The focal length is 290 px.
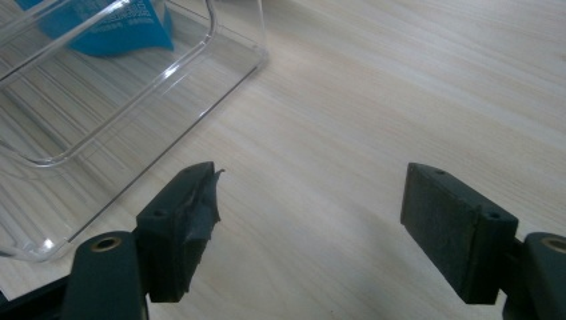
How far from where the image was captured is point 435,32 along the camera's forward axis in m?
0.174

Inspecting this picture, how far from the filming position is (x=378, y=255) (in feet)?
0.389

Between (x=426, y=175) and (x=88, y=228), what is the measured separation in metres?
0.146

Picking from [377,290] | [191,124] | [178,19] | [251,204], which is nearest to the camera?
[377,290]

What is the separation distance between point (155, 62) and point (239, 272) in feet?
0.463

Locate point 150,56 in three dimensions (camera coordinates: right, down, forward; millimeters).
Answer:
(-85, -67, 186)

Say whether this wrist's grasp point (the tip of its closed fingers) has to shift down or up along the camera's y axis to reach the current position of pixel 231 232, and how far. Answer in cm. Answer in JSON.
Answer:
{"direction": "down", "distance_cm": 2.6}

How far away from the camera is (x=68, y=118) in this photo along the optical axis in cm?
16.9

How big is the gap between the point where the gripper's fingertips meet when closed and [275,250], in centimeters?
3.6

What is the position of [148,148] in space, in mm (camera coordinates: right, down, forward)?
(-71, -6, 154)

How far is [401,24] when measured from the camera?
0.590ft

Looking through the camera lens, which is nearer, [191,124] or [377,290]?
[377,290]

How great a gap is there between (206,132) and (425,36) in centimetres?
14.1

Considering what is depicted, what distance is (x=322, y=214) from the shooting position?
0.129m

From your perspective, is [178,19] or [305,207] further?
[178,19]

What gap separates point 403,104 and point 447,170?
0.040 m

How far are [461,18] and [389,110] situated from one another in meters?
0.088

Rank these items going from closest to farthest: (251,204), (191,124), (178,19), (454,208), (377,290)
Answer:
(454,208), (377,290), (251,204), (191,124), (178,19)

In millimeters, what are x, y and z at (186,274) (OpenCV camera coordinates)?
(-23, 27, 69)

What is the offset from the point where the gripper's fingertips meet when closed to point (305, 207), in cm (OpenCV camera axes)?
(0.1, 1.5, 1.9)

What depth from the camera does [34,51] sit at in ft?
0.657

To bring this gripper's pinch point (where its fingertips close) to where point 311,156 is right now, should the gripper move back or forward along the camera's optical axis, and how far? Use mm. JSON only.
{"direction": "forward", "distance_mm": 30}

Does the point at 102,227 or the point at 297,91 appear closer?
the point at 102,227

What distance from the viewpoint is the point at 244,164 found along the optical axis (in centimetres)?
14.3

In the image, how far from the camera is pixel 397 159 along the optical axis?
0.137m

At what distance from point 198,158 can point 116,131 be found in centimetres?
5.3

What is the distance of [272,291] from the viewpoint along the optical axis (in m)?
0.116
